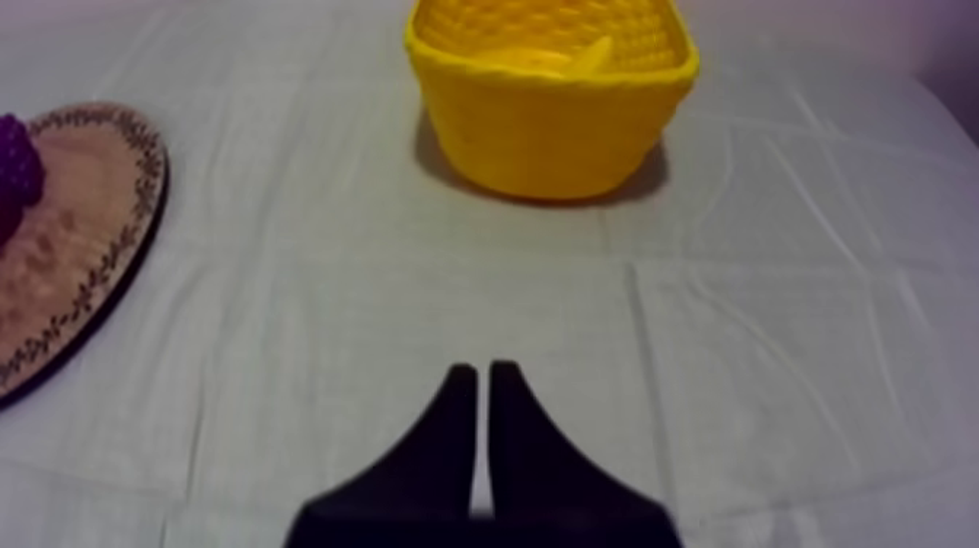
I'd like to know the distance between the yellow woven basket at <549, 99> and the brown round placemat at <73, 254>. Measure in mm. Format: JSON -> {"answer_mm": 326}
